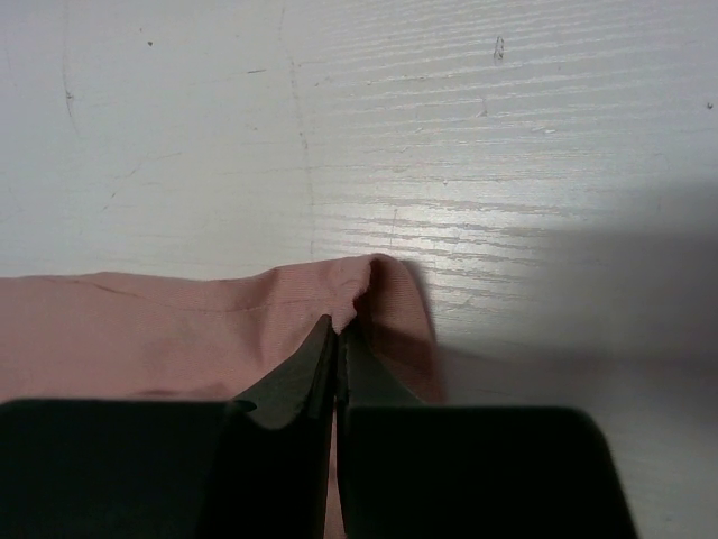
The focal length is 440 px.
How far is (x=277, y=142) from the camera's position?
0.533ft

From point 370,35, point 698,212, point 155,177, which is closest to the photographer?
point 698,212

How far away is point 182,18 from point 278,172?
0.268ft

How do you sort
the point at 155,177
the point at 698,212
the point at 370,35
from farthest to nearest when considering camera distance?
the point at 155,177, the point at 370,35, the point at 698,212

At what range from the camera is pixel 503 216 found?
0.437ft

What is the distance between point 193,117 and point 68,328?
115 mm

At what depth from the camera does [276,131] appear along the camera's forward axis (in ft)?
0.533

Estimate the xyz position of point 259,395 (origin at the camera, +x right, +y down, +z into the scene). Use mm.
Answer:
(-18, 22, 80)

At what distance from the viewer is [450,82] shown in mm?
139

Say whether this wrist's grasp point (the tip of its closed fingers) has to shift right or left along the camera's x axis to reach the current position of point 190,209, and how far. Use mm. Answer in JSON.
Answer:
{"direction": "left", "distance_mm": 62}

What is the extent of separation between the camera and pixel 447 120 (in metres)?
0.139

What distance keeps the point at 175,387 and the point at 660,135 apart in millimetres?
190

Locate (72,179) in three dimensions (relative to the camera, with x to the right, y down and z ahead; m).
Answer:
(-0.134, -0.045, 0.204)

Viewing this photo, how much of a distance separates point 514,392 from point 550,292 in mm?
32

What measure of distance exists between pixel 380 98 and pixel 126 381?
0.159 m

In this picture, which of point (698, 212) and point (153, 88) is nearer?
point (698, 212)

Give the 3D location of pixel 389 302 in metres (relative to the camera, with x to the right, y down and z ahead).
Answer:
(0.010, 0.009, 0.145)

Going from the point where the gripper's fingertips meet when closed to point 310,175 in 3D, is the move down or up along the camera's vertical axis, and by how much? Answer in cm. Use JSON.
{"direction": "up", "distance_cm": 5.2}

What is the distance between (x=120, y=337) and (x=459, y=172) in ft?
0.516

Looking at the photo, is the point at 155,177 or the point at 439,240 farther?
the point at 155,177

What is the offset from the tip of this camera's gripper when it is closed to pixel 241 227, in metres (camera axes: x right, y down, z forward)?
(-0.039, -0.035, 0.019)

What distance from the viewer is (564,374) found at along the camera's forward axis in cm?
12.7

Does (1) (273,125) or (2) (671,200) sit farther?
(1) (273,125)

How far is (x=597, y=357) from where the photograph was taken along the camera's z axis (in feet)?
0.406

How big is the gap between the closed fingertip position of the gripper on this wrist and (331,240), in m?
0.030

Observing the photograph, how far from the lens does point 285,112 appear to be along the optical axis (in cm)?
16.1

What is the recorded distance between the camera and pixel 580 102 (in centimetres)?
12.5
